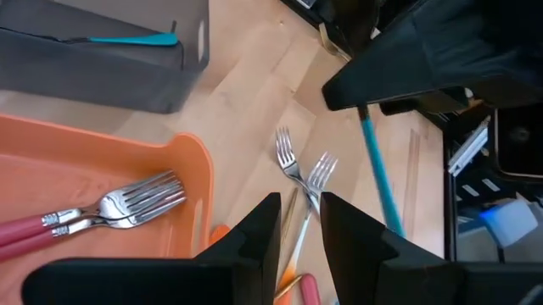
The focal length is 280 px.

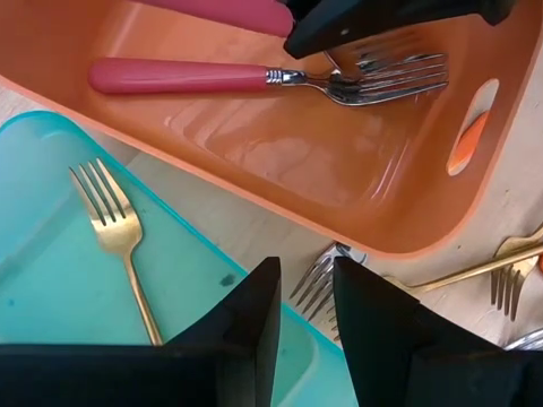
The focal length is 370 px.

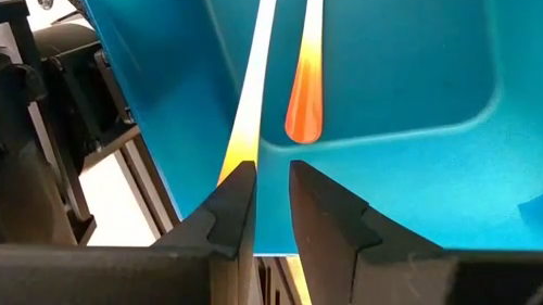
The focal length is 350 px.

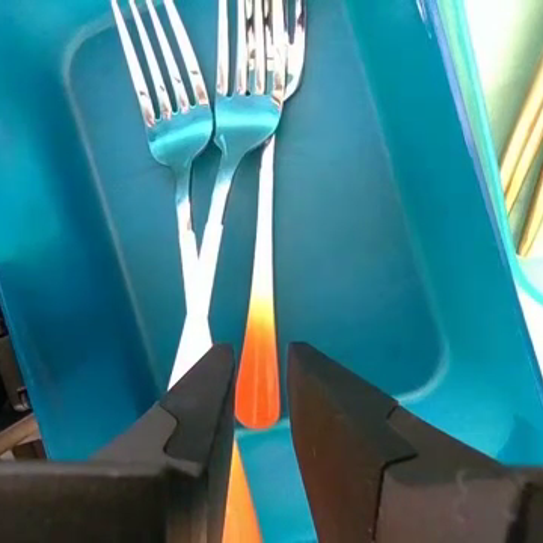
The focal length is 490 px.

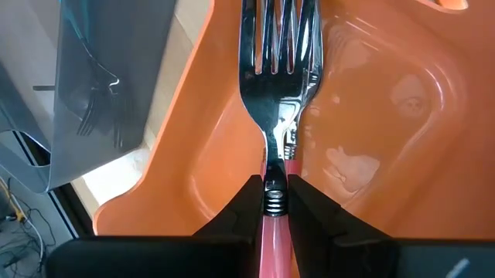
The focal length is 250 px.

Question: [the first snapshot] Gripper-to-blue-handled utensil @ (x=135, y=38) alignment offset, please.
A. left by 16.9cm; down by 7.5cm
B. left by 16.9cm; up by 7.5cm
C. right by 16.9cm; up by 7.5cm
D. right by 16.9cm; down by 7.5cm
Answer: B

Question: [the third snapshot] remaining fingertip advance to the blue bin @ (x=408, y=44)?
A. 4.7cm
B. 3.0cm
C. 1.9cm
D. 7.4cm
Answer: A

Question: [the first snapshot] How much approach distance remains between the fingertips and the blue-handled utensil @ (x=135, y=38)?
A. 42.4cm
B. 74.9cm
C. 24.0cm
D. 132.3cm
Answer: C

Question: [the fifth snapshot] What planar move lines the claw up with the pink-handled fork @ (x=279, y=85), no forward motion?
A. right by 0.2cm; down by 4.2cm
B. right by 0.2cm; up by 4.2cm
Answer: B

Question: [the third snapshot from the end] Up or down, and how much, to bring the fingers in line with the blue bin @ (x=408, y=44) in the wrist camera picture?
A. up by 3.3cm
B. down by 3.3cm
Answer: A

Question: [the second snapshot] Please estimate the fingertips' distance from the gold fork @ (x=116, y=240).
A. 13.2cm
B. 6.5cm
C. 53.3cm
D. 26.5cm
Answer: A

